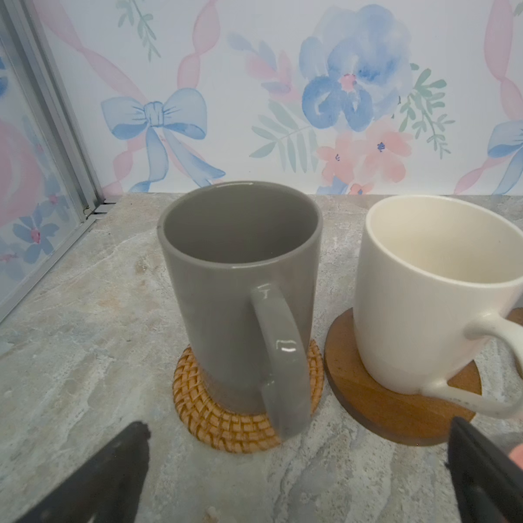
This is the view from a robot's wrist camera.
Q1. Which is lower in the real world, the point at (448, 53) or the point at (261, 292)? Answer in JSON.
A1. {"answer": "point at (261, 292)"}

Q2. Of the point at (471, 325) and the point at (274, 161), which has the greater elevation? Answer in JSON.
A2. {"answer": "point at (471, 325)"}

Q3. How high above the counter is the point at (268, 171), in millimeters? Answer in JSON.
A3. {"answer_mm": 17}

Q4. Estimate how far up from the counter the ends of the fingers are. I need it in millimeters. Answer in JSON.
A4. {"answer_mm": 89}

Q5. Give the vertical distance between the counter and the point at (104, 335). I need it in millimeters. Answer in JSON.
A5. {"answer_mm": 0}

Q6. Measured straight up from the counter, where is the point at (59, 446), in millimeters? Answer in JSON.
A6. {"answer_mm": 0}

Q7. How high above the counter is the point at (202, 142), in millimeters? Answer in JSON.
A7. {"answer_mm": 56}

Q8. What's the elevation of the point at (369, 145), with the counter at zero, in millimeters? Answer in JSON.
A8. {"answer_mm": 54}

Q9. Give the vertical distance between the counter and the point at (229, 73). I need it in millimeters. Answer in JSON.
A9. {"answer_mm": 135}

